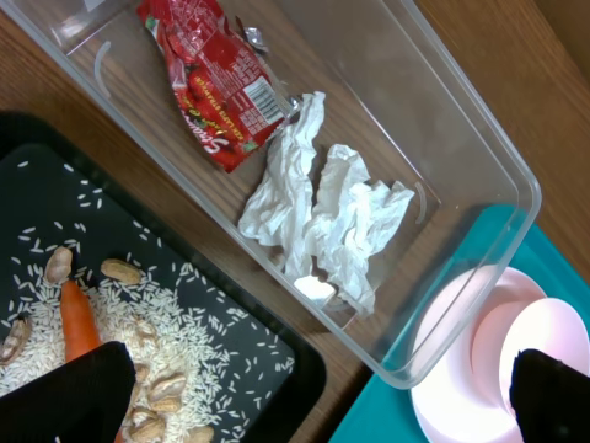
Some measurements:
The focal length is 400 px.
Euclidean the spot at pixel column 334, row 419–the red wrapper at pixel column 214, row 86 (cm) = 28.0
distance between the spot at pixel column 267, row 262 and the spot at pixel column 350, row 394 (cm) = 14.4
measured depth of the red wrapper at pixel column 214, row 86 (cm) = 28.6
